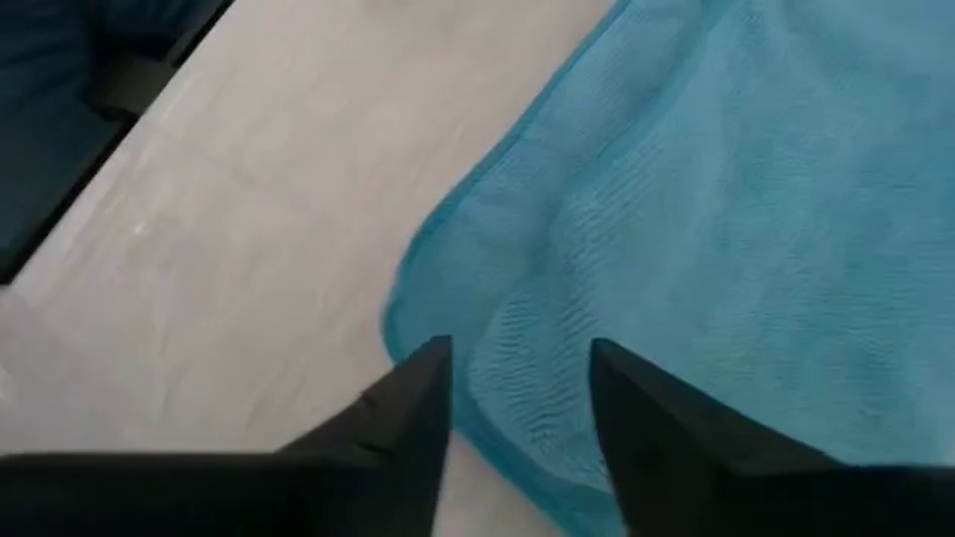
if the hand moves 1.4 inches straight ahead, does it still fall short of the towel at (702,215)
=> Yes
Relative to where the hand is now, is the towel at (702,215) left or right?
=> Right
Would you say the end effector should go up or down, in its camera view, to point directly at the towel at (702,215)?
=> Up
